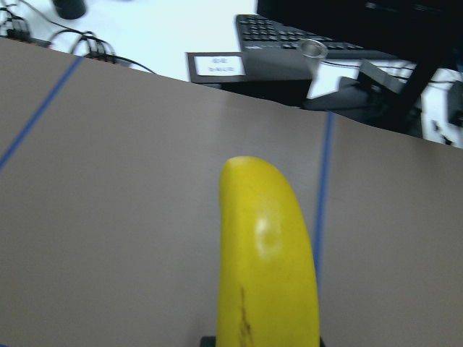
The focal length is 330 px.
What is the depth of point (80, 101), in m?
0.486
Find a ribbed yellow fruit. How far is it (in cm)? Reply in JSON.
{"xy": [257, 321], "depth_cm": 12.0}
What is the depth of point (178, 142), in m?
0.459
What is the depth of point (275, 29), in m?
0.760
